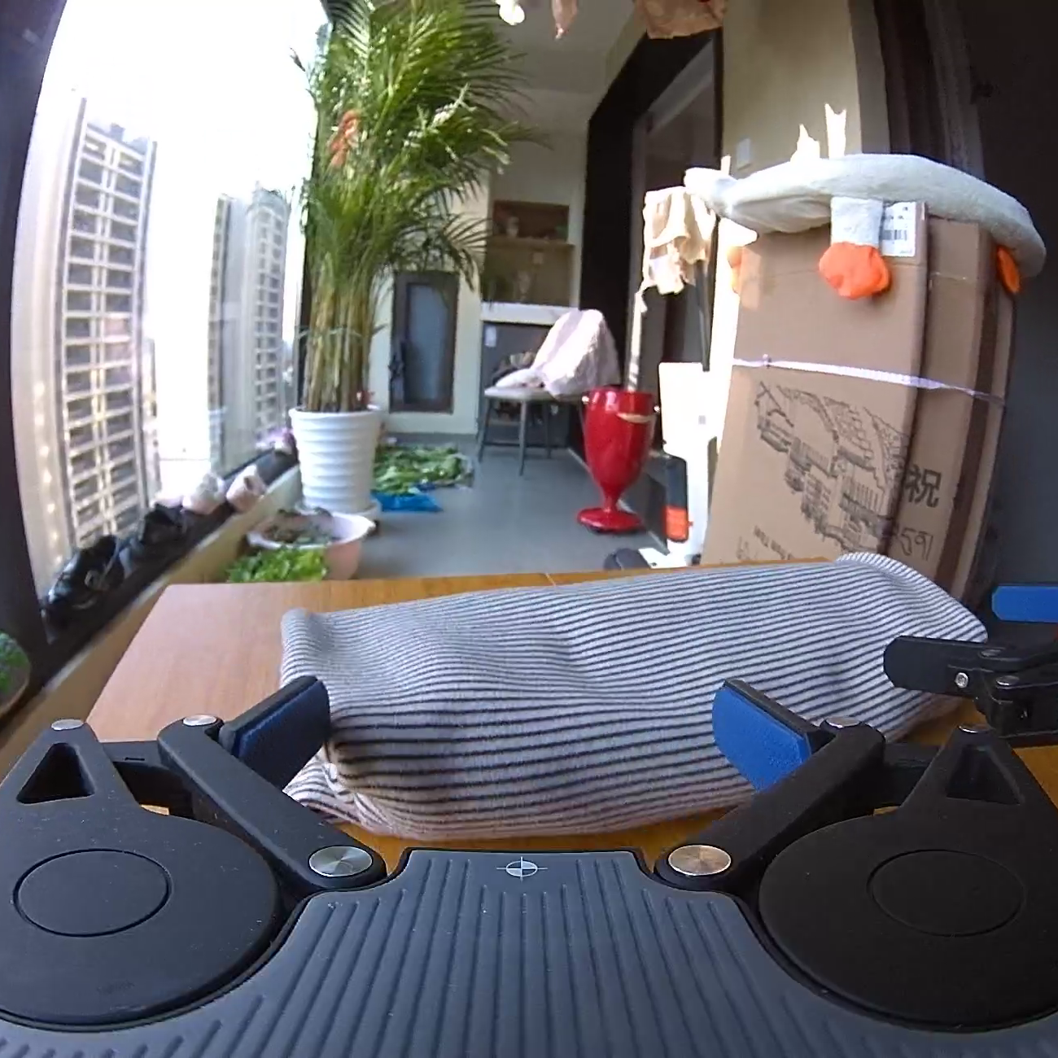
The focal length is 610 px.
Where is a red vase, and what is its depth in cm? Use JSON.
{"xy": [615, 456], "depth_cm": 215.3}
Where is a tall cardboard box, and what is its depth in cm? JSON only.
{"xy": [851, 408], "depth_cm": 62.4}
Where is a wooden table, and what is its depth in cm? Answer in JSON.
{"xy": [208, 644], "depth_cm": 30.1}
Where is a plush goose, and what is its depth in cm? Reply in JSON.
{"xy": [867, 204], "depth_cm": 51.2}
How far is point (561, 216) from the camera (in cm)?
393.5
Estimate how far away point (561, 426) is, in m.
3.49
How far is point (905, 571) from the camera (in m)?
0.29
